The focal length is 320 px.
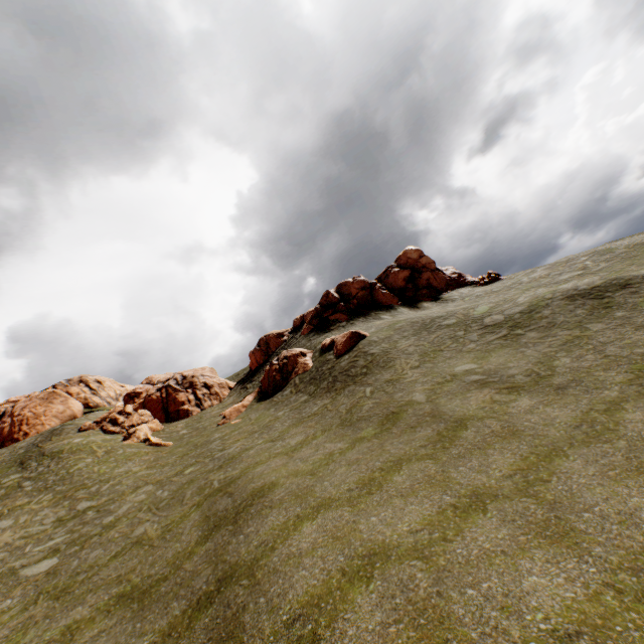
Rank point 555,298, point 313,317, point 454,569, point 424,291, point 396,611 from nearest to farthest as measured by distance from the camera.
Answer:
point 396,611
point 454,569
point 555,298
point 313,317
point 424,291

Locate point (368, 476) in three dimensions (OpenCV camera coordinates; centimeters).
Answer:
(150, 497, 1035)

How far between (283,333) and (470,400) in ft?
106

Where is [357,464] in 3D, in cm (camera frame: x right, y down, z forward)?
(126, 504, 1139)

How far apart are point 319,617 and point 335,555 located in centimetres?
143

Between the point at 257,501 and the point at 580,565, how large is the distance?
8938 millimetres

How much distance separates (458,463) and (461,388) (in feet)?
18.1

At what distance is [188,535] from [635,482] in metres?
13.1

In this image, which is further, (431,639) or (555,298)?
(555,298)

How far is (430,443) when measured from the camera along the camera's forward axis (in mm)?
11156

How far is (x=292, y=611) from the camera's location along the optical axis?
6.15 meters

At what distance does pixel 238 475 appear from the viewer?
14.3 metres

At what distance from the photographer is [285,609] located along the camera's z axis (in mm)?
6289

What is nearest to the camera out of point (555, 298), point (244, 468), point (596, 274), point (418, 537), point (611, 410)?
point (418, 537)

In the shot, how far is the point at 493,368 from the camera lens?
1522 centimetres

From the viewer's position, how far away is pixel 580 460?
802cm

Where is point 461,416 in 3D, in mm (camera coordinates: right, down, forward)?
(5278, 3563, 12195)

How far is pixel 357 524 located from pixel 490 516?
3.06 m

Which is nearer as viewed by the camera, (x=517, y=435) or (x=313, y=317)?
(x=517, y=435)

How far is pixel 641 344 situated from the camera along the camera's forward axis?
1237 centimetres

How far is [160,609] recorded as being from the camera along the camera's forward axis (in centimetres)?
852

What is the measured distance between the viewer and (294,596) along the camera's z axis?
645cm

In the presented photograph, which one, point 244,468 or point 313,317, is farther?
point 313,317
